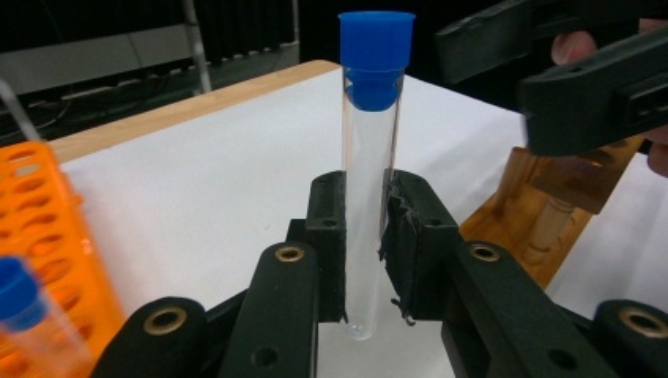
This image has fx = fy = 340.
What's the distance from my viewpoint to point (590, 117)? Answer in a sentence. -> The camera sees point (590, 117) at a depth of 0.085 meters.
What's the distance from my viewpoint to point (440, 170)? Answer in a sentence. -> The camera sees point (440, 170) at a depth of 0.337 meters.
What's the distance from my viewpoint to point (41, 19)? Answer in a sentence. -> The camera sees point (41, 19) at a depth of 1.417 meters.
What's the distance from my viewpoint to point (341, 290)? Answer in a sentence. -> The camera sees point (341, 290) at a depth of 0.084 meters.
